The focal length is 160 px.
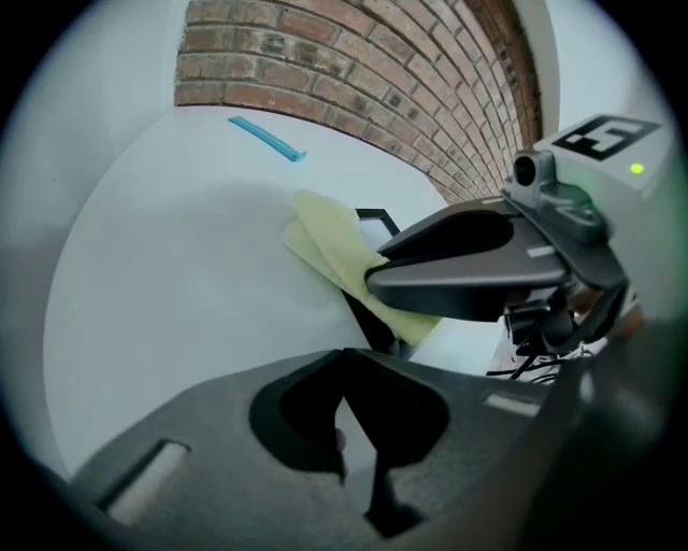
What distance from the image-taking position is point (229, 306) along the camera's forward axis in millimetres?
88

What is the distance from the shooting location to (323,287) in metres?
0.125

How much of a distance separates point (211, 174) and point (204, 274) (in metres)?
0.114

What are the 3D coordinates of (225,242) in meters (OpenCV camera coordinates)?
(-0.085, -0.021, 0.104)

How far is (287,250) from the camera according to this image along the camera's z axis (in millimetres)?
126

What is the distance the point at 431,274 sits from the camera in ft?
0.238

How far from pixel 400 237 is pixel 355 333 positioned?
79 millimetres

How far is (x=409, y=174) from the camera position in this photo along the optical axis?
0.425 metres

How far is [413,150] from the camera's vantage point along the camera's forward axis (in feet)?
1.529

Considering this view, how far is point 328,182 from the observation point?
0.201 m

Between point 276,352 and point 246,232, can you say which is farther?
point 246,232

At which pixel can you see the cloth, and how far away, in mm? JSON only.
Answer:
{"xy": [334, 249], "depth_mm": 113}

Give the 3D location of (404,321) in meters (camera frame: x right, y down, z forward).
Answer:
(0.047, 0.037, 0.112)

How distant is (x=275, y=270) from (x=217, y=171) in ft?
0.433

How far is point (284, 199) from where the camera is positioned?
15.1cm

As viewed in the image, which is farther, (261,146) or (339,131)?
(339,131)

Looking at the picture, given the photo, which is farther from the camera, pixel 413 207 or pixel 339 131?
pixel 339 131

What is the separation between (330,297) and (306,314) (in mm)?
24
